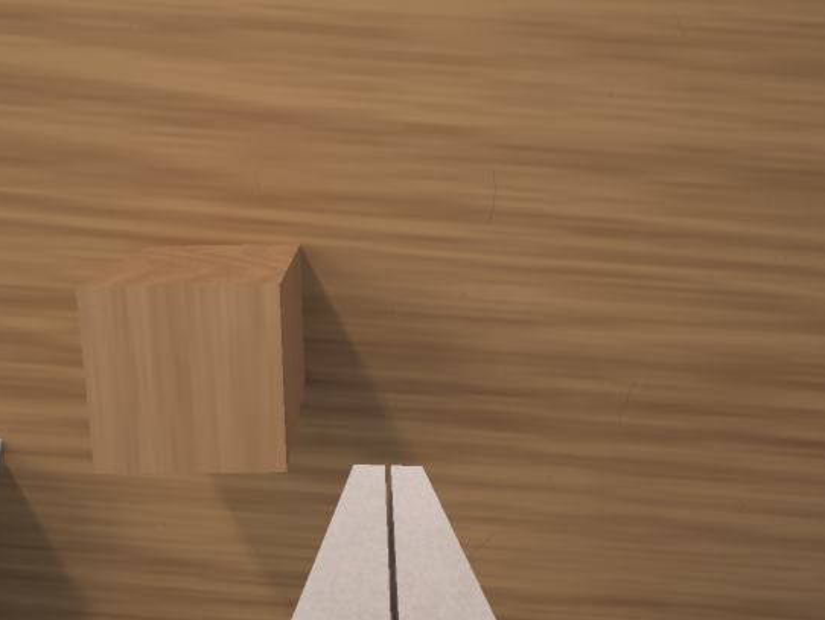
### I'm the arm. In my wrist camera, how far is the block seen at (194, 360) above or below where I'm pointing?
22 millimetres up

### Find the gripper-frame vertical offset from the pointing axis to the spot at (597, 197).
42 millimetres up

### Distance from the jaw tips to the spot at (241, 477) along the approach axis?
37 millimetres

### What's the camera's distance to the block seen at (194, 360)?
104 millimetres

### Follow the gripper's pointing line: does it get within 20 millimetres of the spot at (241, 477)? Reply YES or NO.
NO

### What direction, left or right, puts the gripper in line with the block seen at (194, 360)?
left

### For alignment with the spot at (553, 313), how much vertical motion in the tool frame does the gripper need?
14 millimetres up

